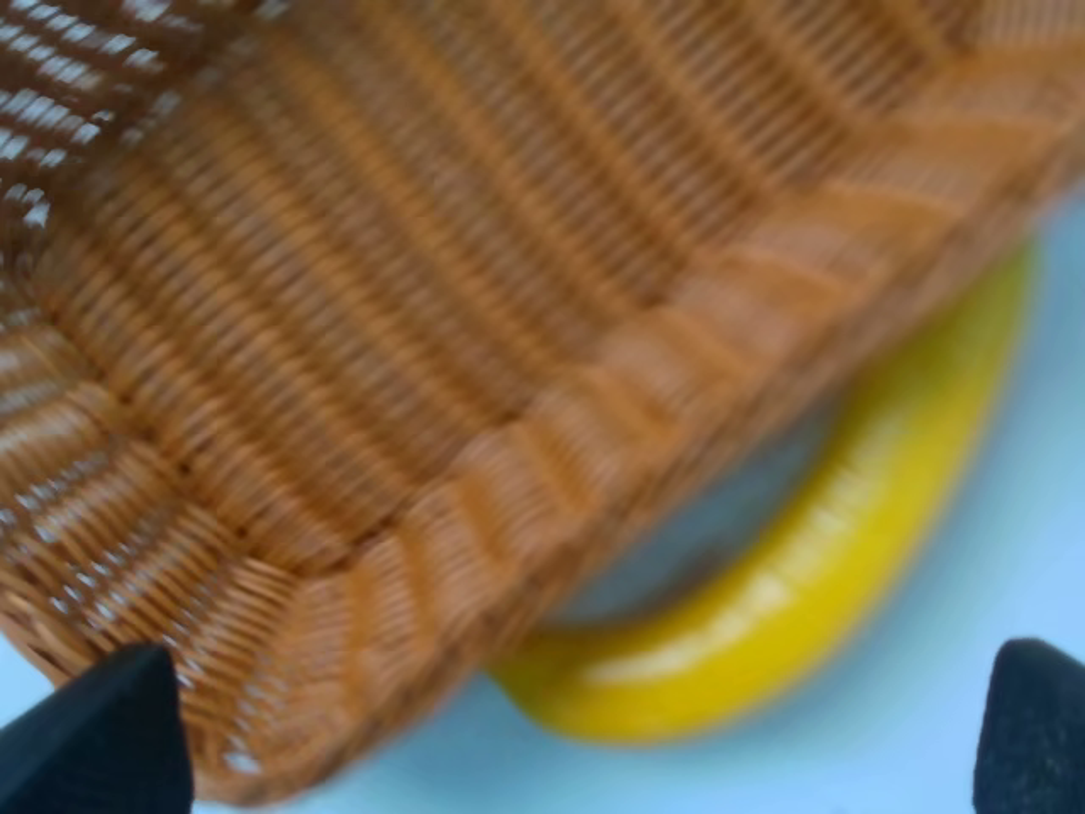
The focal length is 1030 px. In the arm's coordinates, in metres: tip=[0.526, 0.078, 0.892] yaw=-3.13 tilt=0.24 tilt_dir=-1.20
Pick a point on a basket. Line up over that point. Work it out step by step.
Basket: at (560, 441)
Where the gripper would land: (581, 495)
Gap right in the picture ≈ -0.006 m
Gap up in the picture ≈ 0.001 m
Picture right, in the arm's axes = (cos(yaw), sin(yaw)) = (cos(-3.13), sin(-3.13)) = (-1.000, -0.012)
Picture up, in the arm's axes = (-sin(yaw), cos(yaw)) = (0.012, -1.000)
Move = gap right · picture right + gap up · picture up = -0.006 · (-1.000, -0.012) + 0.001 · (0.012, -1.000) = (0.006, -0.001) m
Goal = tip + move = (0.526, 0.078) + (0.006, -0.001) = (0.532, 0.077) m
Length of the move = √(0.006² + (-0.001)²) = 0.006 m
Lined up already (within 0.02 m)? 0.006 < 0.02, so yes
